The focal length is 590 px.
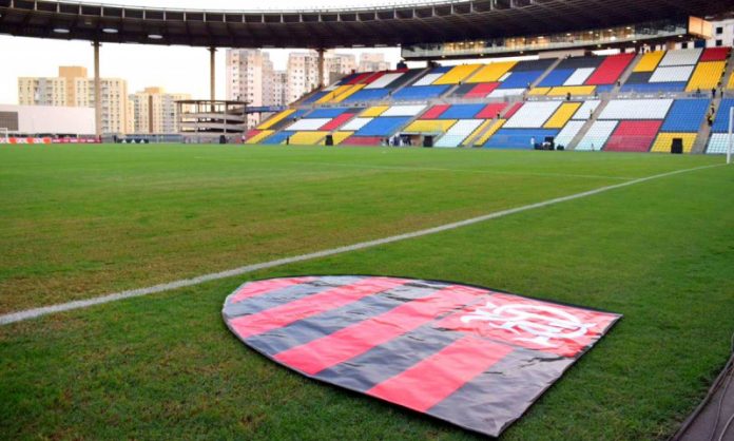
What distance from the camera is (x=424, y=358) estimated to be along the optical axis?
3.16m

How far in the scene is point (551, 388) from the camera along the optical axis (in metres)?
2.85

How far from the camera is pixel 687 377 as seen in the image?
294 centimetres

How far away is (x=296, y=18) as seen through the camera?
195ft

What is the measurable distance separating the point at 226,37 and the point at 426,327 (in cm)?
6699

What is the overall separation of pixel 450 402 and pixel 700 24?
59.4 meters

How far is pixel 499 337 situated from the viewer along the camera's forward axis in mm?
3537

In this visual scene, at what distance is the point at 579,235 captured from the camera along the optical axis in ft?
23.0

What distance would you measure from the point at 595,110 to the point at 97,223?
145ft

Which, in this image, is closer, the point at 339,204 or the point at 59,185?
the point at 339,204

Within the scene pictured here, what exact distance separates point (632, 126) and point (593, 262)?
40078 millimetres

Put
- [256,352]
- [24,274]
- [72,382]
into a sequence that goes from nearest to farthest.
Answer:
1. [72,382]
2. [256,352]
3. [24,274]

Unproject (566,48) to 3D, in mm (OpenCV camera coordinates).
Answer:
(19850, -17127, 58281)

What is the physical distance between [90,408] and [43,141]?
190 ft

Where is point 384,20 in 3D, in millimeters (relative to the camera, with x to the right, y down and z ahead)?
(1706, -19595, 57531)

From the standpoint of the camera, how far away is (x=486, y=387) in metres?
2.82

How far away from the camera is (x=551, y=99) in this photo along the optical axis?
4953cm

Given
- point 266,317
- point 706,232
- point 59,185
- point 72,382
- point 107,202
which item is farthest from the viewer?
point 59,185

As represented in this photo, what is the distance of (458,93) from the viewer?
56031 mm

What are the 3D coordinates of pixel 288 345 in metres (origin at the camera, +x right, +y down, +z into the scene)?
(-0.45, 0.71, 3.34)

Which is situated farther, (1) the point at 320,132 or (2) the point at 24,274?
(1) the point at 320,132

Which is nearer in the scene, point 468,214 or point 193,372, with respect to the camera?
point 193,372

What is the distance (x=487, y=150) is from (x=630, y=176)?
21915 mm
